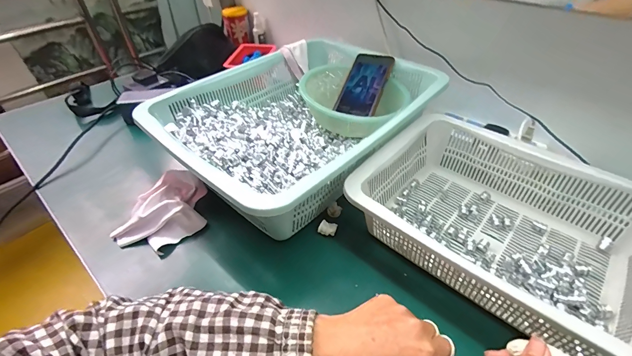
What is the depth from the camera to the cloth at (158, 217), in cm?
42.6
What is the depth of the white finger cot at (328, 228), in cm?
42.4
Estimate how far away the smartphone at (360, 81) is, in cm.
56.8
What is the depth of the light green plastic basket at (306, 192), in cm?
51.7
